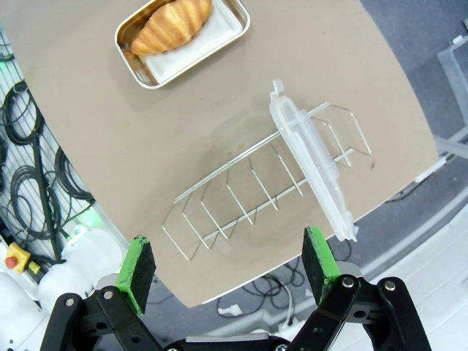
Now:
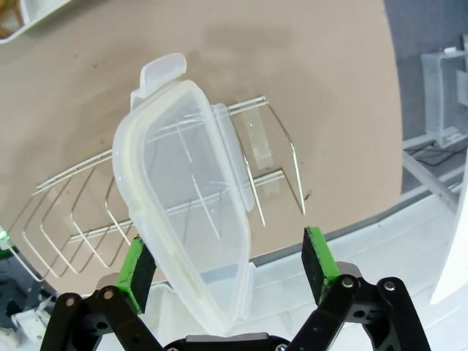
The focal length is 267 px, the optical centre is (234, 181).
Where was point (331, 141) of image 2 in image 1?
[375, 121]
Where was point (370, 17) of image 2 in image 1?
[370, 36]
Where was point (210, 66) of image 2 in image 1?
[289, 91]
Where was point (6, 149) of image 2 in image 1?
[147, 174]
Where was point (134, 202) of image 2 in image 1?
[287, 133]
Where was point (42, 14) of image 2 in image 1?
[169, 74]
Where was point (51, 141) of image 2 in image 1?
[188, 160]
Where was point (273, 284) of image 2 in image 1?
hidden
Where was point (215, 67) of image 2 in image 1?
[292, 91]
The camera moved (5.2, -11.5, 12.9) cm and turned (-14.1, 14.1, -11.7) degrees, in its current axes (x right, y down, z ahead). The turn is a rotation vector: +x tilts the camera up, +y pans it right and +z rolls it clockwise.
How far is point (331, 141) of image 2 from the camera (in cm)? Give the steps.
In image 1: (375, 121)
Lens distortion: too large to triangulate
Estimated depth ≈ 28.5 cm
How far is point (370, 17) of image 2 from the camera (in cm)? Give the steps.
In image 1: (370, 36)
Lens distortion: too large to triangulate
Estimated depth ≈ 21.7 cm
